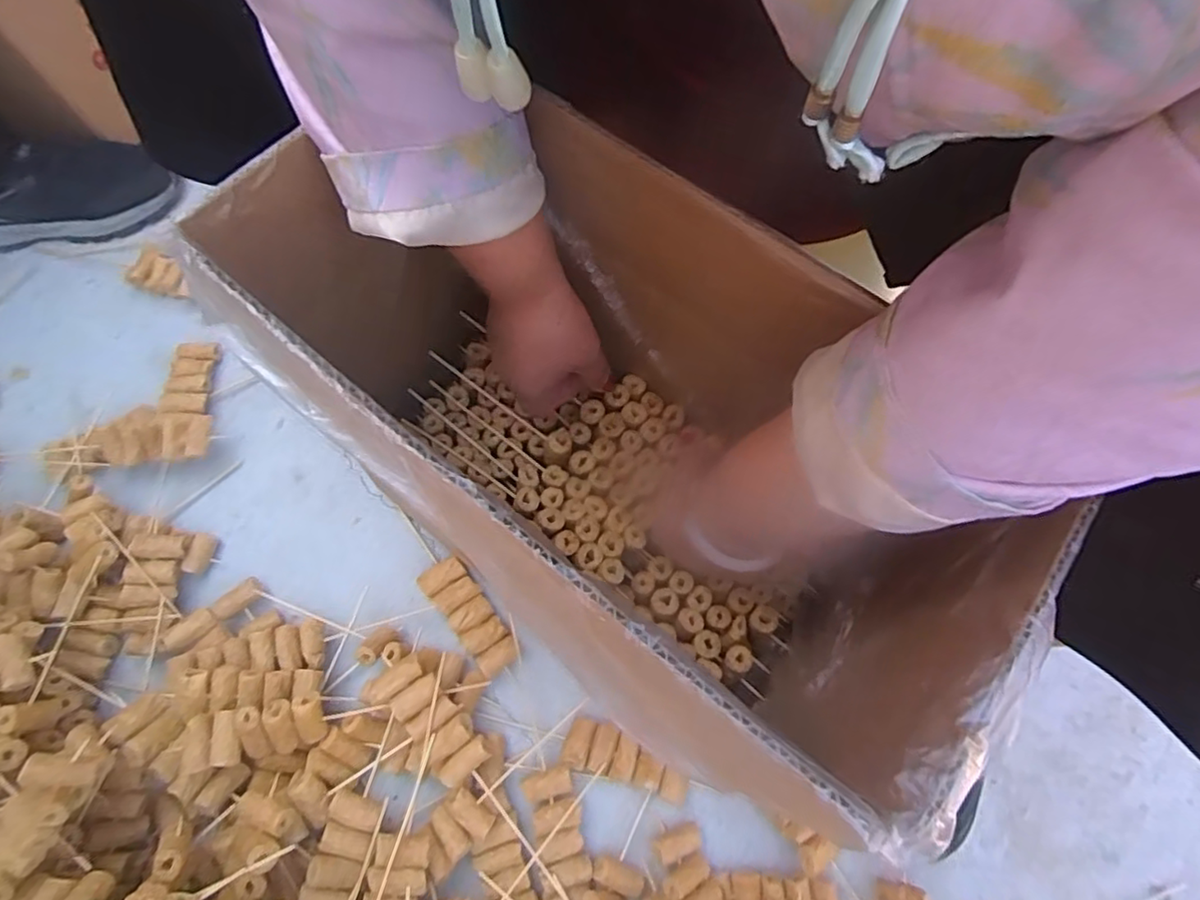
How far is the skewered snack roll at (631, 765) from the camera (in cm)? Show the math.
Edge pixels: (563, 741), (688, 782)
Real size ≈ 10.8 cm
Size in the image = sqrt((688 - 563)^2 + (782 - 741)^2) = 132 px
Focal length ≈ 630 px
Depth = focal length * real size / size in the image = 630 * 10.8 / 132 = 51.5 cm
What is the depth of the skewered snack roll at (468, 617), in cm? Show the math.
Edge pixels: (433, 565), (507, 668)
Real size ≈ 11.0 cm
Size in the image = sqrt((507 - 433)^2 + (668 - 565)^2) = 127 px
Depth = focal length * real size / size in the image = 630 * 11.0 / 127 = 54.6 cm
